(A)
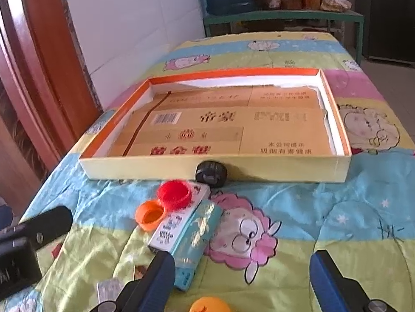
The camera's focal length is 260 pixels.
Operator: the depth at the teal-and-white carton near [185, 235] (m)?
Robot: 0.199 m
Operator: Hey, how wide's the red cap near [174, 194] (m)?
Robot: 0.031 m
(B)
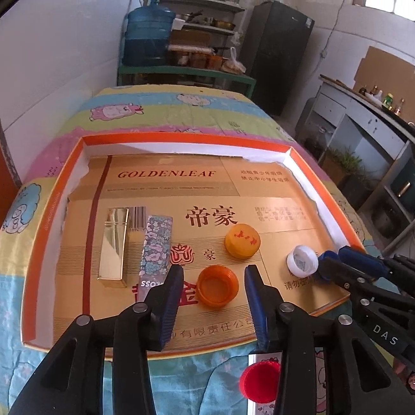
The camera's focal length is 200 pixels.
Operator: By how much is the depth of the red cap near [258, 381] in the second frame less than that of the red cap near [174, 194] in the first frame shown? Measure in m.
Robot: 0.143 m
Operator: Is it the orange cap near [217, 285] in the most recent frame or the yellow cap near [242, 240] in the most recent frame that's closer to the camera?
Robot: the orange cap
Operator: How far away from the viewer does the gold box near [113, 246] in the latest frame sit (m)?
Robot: 0.126 m
